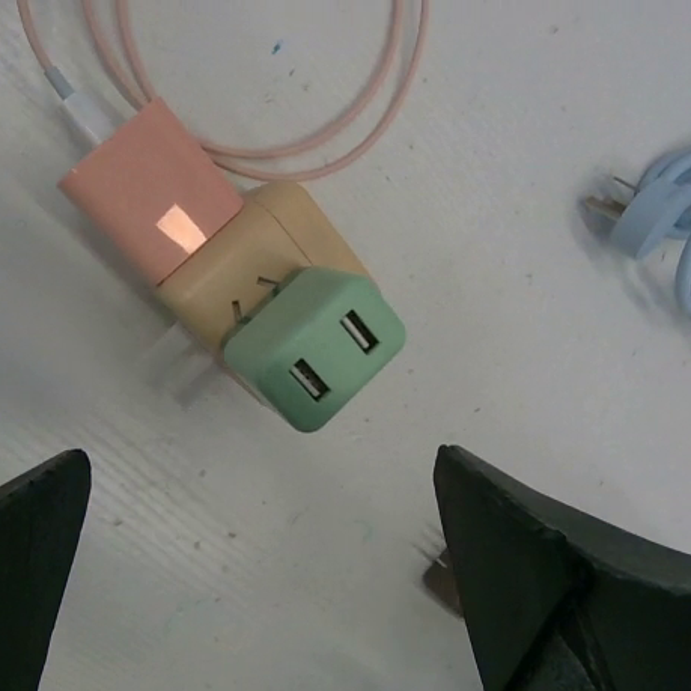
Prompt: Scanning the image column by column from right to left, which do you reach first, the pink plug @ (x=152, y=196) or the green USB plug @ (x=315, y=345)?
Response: the green USB plug

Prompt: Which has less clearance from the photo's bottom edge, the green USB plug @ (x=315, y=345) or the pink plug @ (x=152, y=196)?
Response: the green USB plug

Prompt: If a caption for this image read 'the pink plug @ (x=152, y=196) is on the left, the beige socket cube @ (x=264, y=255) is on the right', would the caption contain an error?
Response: no

